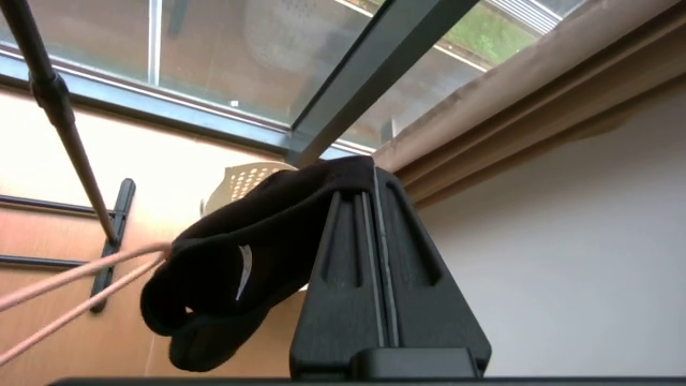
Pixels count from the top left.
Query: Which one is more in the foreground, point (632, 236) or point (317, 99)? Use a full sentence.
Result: Measured from the camera, the closer of point (632, 236) and point (317, 99) is point (632, 236).
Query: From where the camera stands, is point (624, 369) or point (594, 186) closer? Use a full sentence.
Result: Looking at point (624, 369) and point (594, 186), what sits nearer the lens is point (624, 369).
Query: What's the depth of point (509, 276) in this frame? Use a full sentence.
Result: The camera is separated from point (509, 276) by 93.0 centimetres.
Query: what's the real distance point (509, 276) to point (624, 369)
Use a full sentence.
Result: The distance of point (509, 276) from point (624, 369) is about 30.3 centimetres.
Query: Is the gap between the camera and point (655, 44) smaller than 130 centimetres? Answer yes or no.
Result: yes
